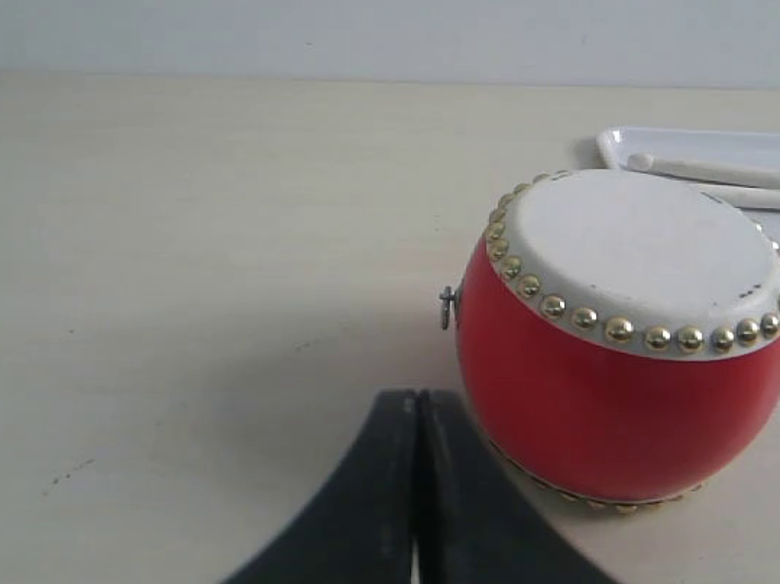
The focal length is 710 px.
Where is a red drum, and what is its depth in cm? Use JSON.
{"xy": [624, 302], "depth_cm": 24.7}
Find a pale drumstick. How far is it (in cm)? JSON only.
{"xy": [719, 172], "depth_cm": 56.0}
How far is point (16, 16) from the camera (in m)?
0.619
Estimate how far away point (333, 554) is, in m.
0.070
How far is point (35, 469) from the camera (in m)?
0.309
